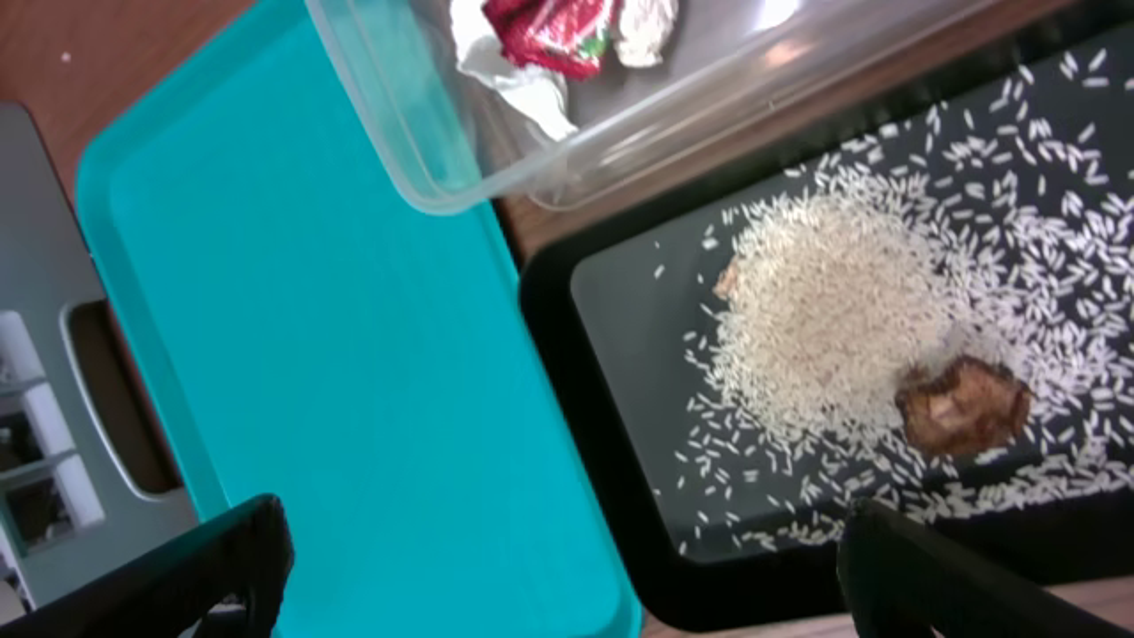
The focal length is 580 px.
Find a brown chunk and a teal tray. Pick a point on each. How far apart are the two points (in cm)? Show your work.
Brown chunk: pixel (966, 408), depth ≈ 22.0 cm
Teal tray: pixel (312, 302), depth ≈ 35.7 cm
Gap in the image plane ≈ 31.5 cm
Depth gap = 35.7 − 22.0 = 13.7 cm
Distance = √(gap in the image plane² + depth gap²) = √(31.5² + 13.7²) = 34.4 cm
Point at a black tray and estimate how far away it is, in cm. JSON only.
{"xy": [1056, 541], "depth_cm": 23.3}
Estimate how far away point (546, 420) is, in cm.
31.0
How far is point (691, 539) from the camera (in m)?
0.291
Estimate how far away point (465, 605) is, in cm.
35.1
